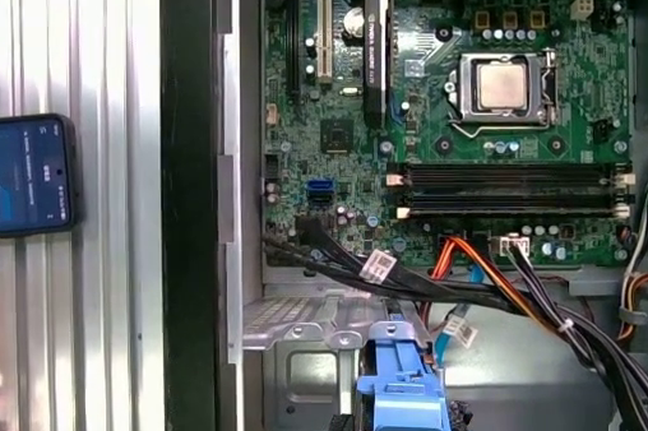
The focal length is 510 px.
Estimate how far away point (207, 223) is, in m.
0.178
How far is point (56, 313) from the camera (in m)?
0.350
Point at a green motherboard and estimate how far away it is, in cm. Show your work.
Location: (447, 77)
Opposite edges: (265, 96), (630, 96)
Size in pixels = 630 - 265 = 365 px
Actual size ≈ 24.3 cm
Distance = focal length × actual size / size in pixels = 510 × 24.3 / 365 = 34.0 cm
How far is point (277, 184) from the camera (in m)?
0.331
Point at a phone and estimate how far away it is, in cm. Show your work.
Location: (19, 160)
Opposite edges: (17, 117), (21, 236)
Size in pixels = √((21 - 17)² + (236 - 117)²) = 119 px
Actual size ≈ 7.9 cm
Distance = focal length × actual size / size in pixels = 510 × 7.9 / 119 = 33.9 cm
